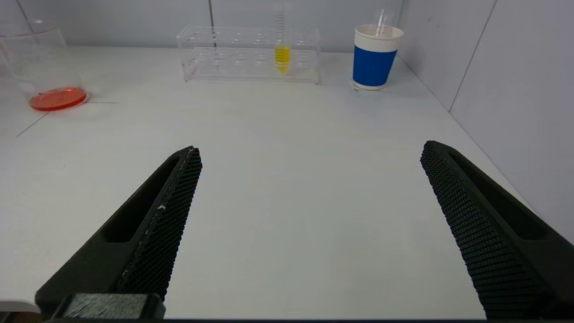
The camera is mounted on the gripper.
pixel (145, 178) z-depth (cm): 31
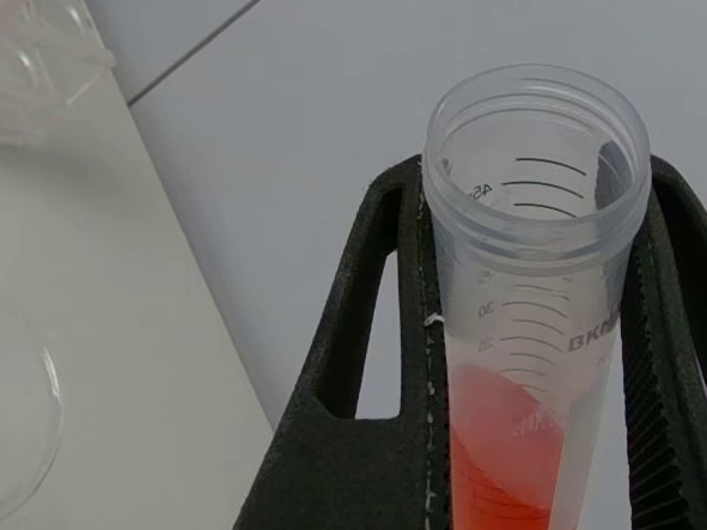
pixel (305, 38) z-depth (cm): 47
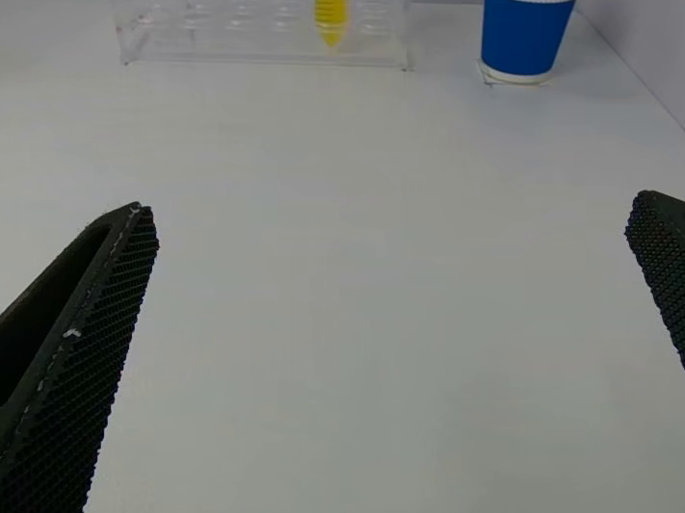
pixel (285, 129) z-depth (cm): 43
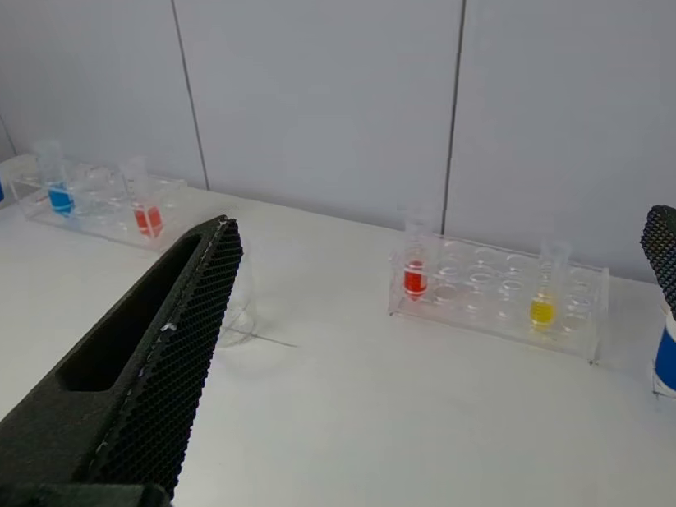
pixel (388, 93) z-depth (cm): 68
